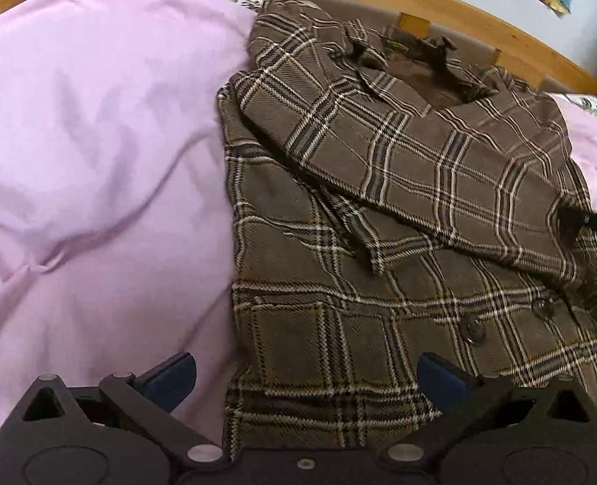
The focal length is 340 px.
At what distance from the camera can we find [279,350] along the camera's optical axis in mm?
179

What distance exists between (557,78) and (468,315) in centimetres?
58.8

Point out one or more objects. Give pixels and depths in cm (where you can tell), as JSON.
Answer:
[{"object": "brown plaid coat", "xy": [394, 241], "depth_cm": 26.7}, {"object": "pink duvet", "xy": [72, 163]}]

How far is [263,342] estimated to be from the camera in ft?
0.592

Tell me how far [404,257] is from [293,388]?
0.144 m

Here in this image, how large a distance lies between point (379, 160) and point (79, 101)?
25.3 cm

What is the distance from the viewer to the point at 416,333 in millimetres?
222

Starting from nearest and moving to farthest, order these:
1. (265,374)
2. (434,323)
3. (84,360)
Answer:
(84,360), (265,374), (434,323)

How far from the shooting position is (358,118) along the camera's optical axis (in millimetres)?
330

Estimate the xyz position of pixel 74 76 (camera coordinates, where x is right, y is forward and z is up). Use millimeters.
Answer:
(-154, 180, 118)

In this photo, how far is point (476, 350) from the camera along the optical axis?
22.7 cm

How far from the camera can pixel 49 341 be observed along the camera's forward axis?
12.0cm

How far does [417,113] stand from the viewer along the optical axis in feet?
1.175

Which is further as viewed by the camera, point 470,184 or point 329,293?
point 470,184

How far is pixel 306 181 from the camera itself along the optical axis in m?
0.283

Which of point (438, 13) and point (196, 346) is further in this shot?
point (438, 13)

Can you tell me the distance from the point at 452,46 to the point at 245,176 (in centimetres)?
41.6

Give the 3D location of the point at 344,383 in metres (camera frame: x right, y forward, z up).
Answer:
(0.025, 0.176, -0.076)
